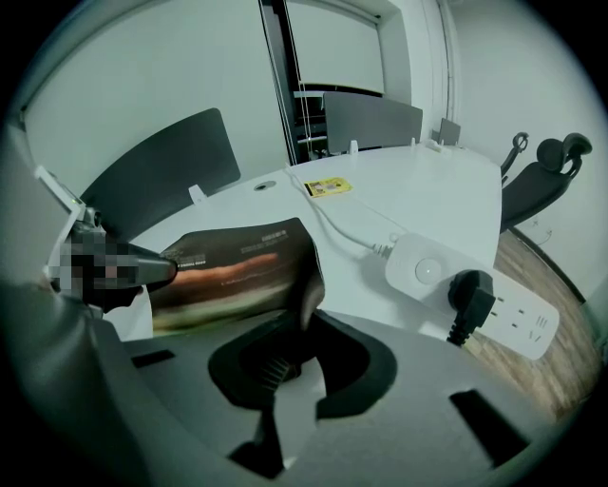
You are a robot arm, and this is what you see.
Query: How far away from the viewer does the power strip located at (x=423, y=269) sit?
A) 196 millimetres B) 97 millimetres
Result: B
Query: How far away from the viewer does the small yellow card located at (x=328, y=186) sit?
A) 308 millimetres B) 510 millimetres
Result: A
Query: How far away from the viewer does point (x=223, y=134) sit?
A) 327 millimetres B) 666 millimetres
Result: A
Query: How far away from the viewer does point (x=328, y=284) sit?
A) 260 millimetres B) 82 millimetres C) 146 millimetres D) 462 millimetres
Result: C
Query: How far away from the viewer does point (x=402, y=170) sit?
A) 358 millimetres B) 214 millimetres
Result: A
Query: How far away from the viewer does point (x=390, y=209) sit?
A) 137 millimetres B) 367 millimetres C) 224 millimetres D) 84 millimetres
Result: C
